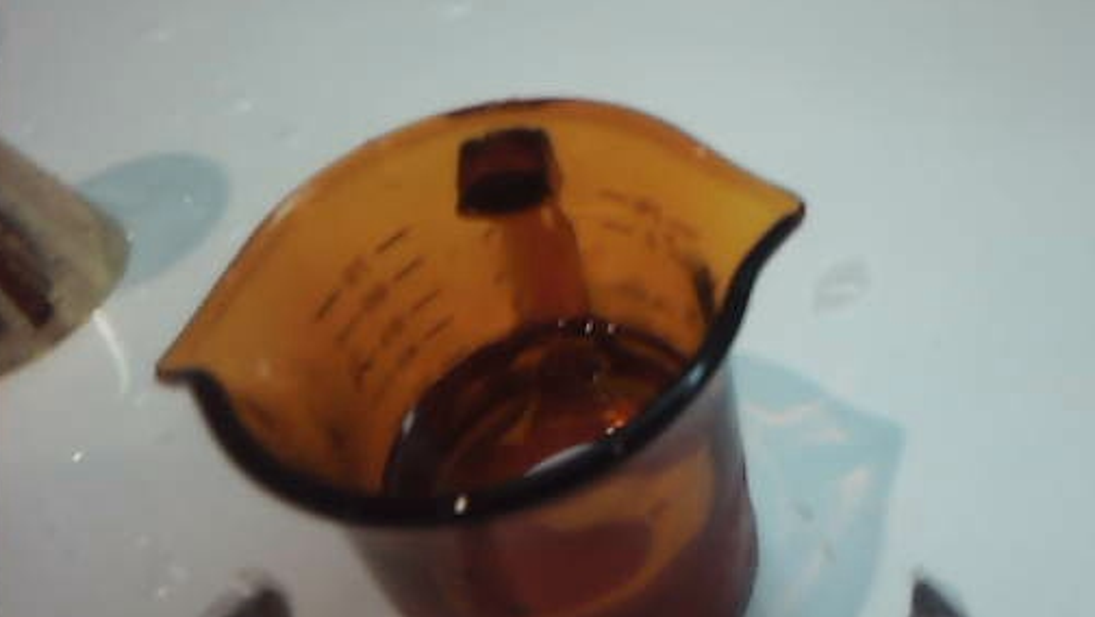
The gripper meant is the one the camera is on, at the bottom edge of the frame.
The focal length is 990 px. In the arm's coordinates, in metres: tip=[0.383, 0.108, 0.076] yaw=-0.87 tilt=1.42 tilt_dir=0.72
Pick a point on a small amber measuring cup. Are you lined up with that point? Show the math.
Small amber measuring cup: pixel (572, 587)
Spot straight below the gripper: (600, 600)
Error right in the image ≈ -0.005 m
Error up in the image ≈ 0.008 m
Image right, in the arm's axes = (cos(yaw), sin(yaw)) = (cos(-0.87), sin(-0.87)) = (0.645, -0.764)
Image up, in the arm's axes = (-sin(yaw), cos(yaw)) = (0.764, 0.645)
Move = error right * image right + error up * image up = -0.005 * (0.645, -0.764) + 0.008 * (0.764, 0.645) = (0.003, 0.009) m
New position = tip + move = (0.383, 0.108) + (0.003, 0.009) = (0.386, 0.117) m
Length of the move = sqrt(0.003^2 + 0.009^2) = 0.009 m
Lined up (within 0.02 m)? 0.009 < 0.02, so yes
